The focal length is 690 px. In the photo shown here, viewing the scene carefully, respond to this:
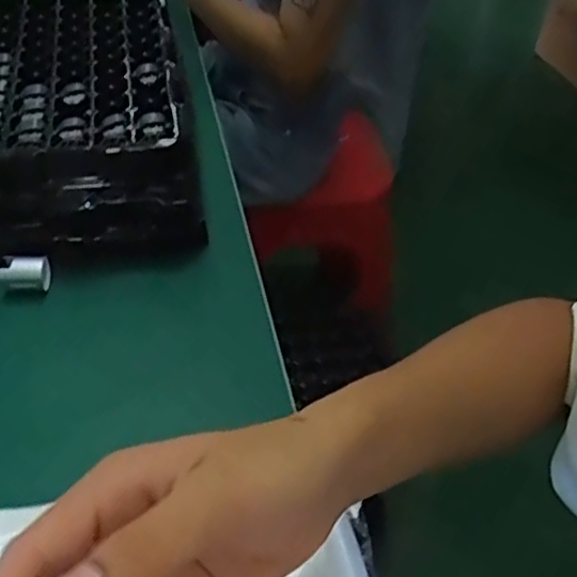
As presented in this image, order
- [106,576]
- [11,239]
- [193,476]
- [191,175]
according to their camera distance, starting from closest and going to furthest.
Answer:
[106,576] < [193,476] < [11,239] < [191,175]

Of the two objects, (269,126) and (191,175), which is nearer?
(191,175)

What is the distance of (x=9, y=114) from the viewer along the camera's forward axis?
2.183 ft

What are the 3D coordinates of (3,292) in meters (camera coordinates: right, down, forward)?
(-0.250, 0.003, 0.605)

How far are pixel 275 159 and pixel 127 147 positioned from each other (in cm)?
45.8

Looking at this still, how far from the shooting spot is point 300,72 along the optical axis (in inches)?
39.93

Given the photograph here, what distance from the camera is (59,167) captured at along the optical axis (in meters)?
0.62

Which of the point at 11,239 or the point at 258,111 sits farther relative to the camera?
the point at 258,111

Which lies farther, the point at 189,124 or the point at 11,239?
the point at 189,124

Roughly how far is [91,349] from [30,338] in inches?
2.07

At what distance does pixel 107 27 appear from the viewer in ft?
2.71

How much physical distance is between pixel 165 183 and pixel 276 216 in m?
0.48

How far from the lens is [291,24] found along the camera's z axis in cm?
92.6

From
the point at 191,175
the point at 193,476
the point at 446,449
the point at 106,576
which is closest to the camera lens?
the point at 106,576

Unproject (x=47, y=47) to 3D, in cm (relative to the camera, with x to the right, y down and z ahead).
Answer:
(-27.1, -27.1, 77.1)

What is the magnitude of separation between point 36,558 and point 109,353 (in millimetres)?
397

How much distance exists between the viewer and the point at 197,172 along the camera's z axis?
0.70 metres

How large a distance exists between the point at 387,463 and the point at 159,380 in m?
0.33

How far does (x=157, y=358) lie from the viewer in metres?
0.63

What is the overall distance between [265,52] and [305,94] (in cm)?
9.5

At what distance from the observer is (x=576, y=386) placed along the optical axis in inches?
16.16

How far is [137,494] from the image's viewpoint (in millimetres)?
249

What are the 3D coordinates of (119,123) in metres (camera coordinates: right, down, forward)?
(-0.167, -0.162, 0.676)
